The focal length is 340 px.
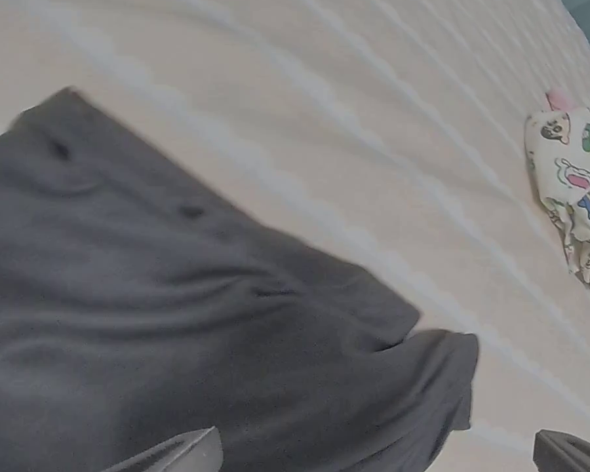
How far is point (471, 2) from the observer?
0.384 metres

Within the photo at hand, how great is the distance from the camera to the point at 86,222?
14.7cm

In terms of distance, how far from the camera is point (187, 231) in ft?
0.542

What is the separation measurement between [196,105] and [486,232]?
249mm

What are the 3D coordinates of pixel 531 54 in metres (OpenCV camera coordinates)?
(0.369, -0.313, 0.439)

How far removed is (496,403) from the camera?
9.24 inches

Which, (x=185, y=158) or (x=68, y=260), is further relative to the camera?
(x=185, y=158)

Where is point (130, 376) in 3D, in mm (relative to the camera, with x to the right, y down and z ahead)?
(-75, 59, 140)

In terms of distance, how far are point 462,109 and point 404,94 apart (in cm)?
8.0

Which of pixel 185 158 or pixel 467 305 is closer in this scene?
pixel 185 158

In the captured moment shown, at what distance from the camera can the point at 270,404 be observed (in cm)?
16.0

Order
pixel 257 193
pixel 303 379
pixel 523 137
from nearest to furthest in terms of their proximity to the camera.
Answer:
pixel 303 379 < pixel 257 193 < pixel 523 137

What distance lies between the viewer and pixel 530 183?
1.083ft

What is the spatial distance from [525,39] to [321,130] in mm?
497

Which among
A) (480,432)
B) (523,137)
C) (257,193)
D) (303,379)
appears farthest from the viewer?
(523,137)

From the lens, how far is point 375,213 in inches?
8.90

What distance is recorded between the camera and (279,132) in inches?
8.29

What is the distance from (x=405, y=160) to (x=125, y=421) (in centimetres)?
24.0

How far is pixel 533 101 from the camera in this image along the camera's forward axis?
0.391 m

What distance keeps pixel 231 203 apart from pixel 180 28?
0.391 feet

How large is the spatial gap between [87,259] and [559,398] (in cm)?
43.5

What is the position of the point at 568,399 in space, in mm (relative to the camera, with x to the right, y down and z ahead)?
(308, 188, 282)

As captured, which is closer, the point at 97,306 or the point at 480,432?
the point at 97,306
